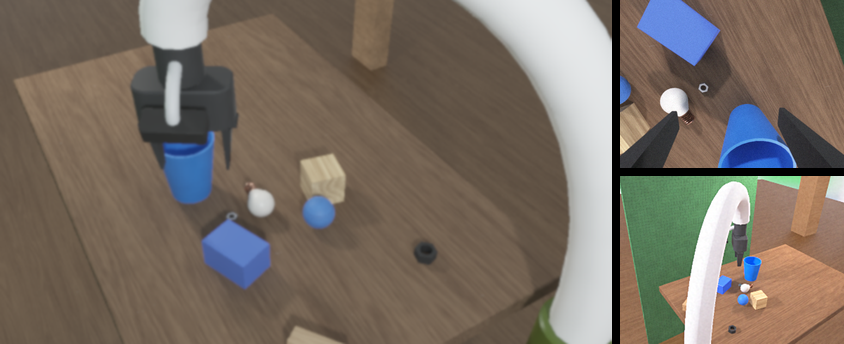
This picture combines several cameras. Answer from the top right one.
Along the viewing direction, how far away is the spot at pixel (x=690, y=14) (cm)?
14.7 cm

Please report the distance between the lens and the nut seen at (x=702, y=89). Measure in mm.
214 mm

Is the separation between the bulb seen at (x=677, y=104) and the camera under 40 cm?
yes

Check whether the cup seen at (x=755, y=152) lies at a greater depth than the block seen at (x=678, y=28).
yes

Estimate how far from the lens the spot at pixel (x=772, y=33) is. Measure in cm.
19.4 cm

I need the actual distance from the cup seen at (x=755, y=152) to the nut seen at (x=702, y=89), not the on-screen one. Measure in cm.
12.0 cm

